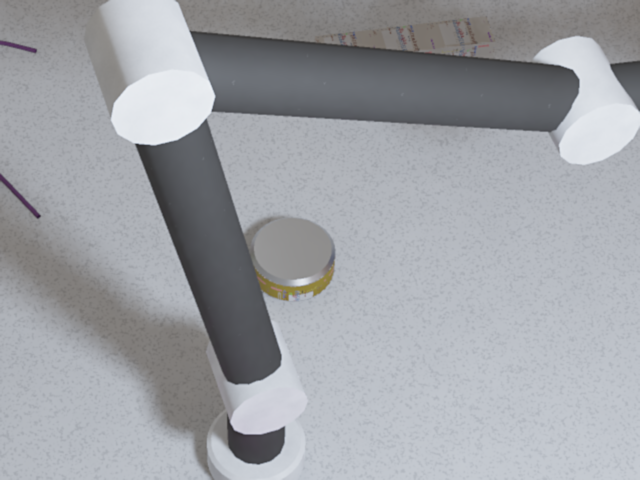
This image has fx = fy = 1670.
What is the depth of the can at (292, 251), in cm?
173.0
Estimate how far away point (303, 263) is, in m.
1.640
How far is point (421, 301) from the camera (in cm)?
165.9
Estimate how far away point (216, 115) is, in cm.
180.0
